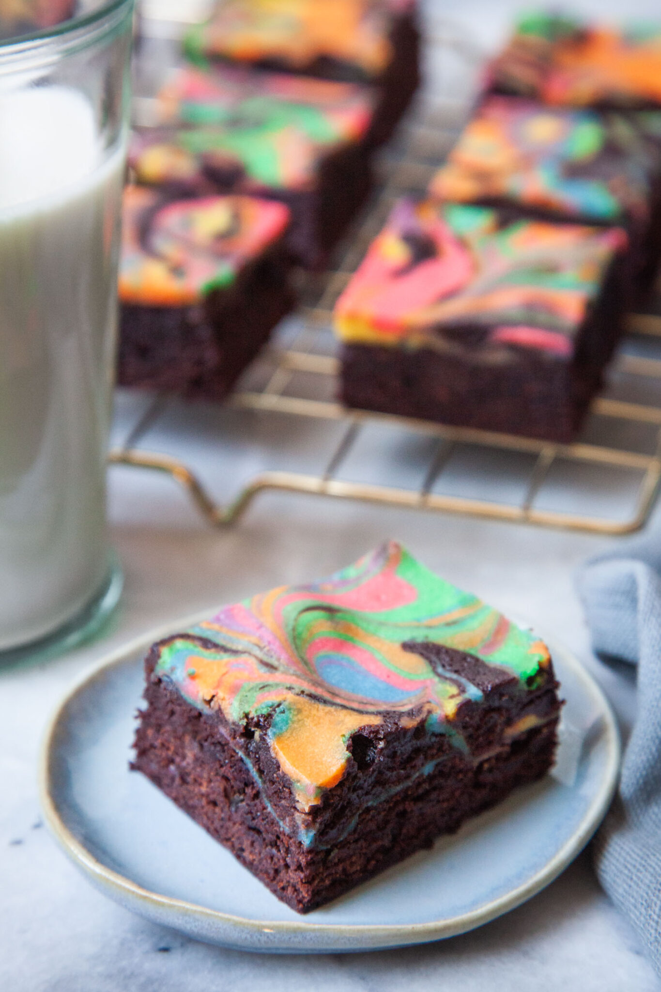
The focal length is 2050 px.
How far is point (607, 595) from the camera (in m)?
0.557
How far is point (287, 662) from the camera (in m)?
0.487
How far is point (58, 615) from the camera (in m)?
0.570
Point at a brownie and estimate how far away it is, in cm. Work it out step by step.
Position in the image: (346, 721)
Opposite edges: (132, 766), (554, 679)
Apparent size = sqrt((554 - 132)**2 + (766 - 679)**2) = 431 px
Physical size ~ 10.2 cm
Distance = focal length * physical size / apparent size = 2050 * 10.2 / 431 = 48.5 cm
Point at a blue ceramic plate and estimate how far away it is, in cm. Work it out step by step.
Position in the image: (239, 903)
Opposite edges: (49, 819), (584, 843)
Apparent size = sqrt((584 - 49)**2 + (843 - 819)**2) = 536 px
Physical size ~ 12.7 cm
Distance = focal length * physical size / apparent size = 2050 * 12.7 / 536 = 48.6 cm
